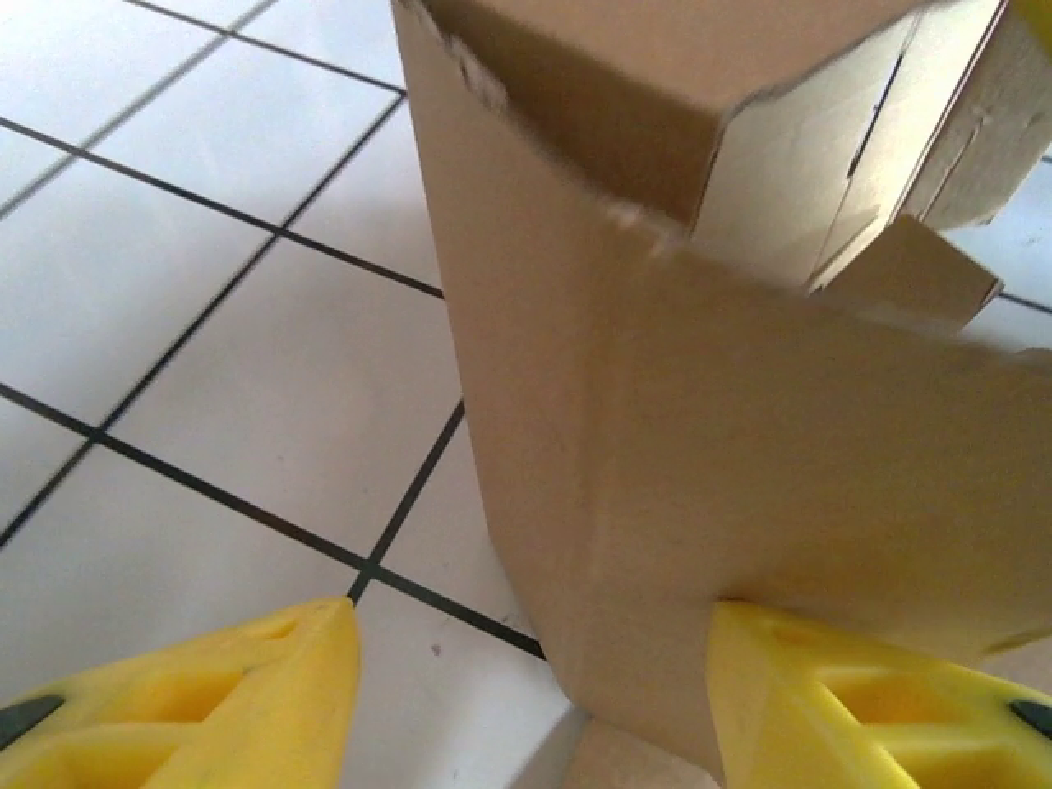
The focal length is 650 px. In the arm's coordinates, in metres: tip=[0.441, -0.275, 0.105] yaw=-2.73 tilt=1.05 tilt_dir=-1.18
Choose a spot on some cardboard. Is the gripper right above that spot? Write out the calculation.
Cardboard: pixel (707, 446)
Going straight down, the gripper lands at: (514, 720)
Offset right in the picture: about 0.016 m
Offset up in the picture: about 0.009 m
Picture right, in the arm's axes = (cos(yaw), sin(yaw)) = (cos(-2.73), sin(-2.73)) = (-0.916, -0.400)
Picture up, in the arm's axes = (-sin(yaw), cos(yaw)) = (0.400, -0.916)
Move = offset right * picture right + offset up * picture up = 0.016 * (-0.916, -0.400) + 0.009 * (0.400, -0.916) = (-0.011, -0.015) m
Target = tip + move = (0.441, -0.275) + (-0.011, -0.015) = (0.430, -0.290) m
Distance to move = sqrt((-0.011)^2 + (-0.015)^2) = 0.019 m
Lined up (within 0.02 m)? 0.019 < 0.02, so yes
